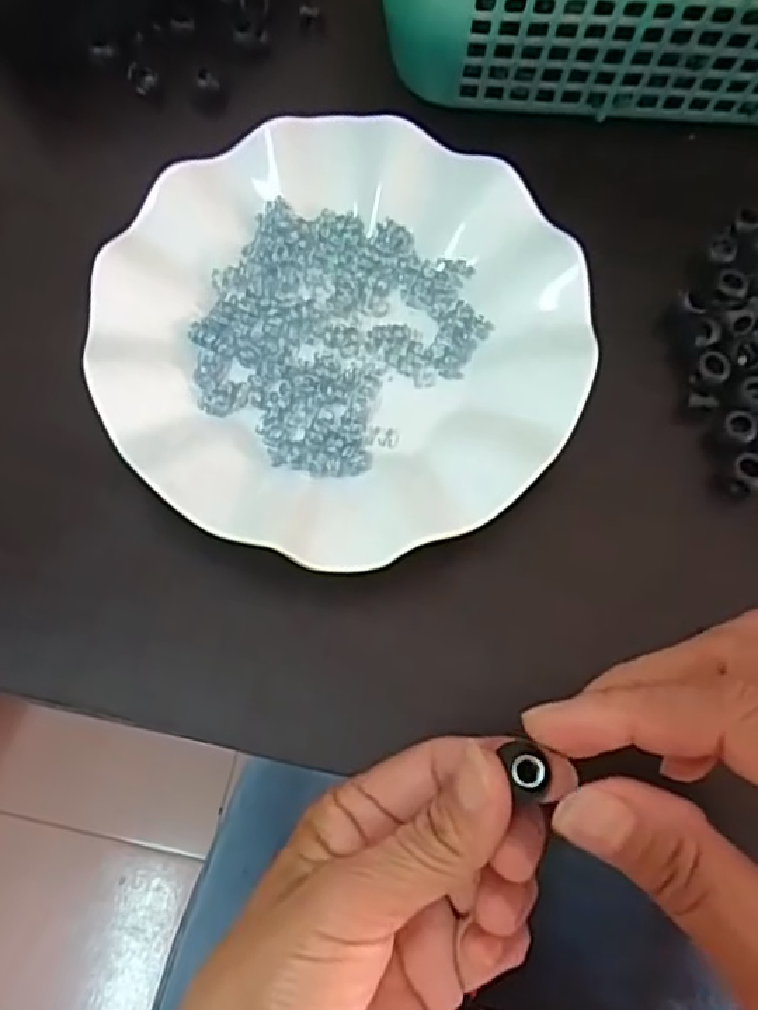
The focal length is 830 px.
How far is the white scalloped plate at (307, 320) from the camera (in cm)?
31.9
